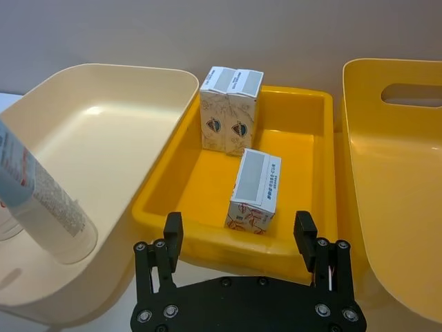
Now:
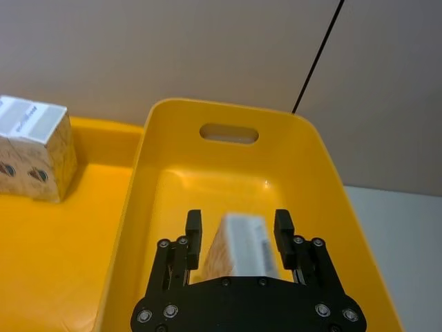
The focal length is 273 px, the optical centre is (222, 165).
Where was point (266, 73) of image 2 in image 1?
out of view
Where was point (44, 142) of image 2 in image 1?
[254, 96]
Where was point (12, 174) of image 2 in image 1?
[217, 130]
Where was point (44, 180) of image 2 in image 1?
[242, 135]
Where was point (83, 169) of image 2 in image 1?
[261, 134]
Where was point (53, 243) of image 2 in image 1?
hidden
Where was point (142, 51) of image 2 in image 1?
[339, 11]
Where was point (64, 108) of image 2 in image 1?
[261, 73]
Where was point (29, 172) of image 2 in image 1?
[233, 126]
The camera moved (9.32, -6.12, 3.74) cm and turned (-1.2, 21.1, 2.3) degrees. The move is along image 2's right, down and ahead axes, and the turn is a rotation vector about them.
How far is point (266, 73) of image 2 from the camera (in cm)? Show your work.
Same point in image 1: out of view, so can't triangulate
Estimated depth ~ 31.0 cm
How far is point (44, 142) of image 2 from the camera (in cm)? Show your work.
Same point in image 1: (254, 96)
Lens distortion: small
Corrected for the turn = (254, 96) rotated by (1.2, -21.1, -2.3) degrees = (149, 89)
Shift in x = 149 - 44 = 105 px
Pixels from centre = 149 - 222 = -73 px
Depth = (focal length * move right - pixels from centre * move ahead) / shift = (273 * 9.32 - (-73) * 3.74) / 105 = (2544.36 - (-273.02)) / 105 = 2817.38 / 105 = 26.8 cm
